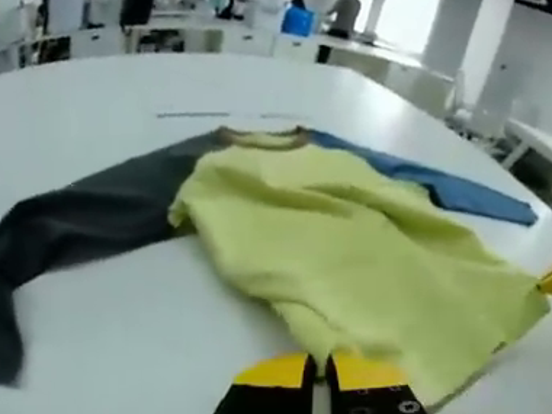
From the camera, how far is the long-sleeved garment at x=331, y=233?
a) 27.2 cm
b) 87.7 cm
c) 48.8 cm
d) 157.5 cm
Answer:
a
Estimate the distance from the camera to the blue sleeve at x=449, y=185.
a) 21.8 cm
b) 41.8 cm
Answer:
b
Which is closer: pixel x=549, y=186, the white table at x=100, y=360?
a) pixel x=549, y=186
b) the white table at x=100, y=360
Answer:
b
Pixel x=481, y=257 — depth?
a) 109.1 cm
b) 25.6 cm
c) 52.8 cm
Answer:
b
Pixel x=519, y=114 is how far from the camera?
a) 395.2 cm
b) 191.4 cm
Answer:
b
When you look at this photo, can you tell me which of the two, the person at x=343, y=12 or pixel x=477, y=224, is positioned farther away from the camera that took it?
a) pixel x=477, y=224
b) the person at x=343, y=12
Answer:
b
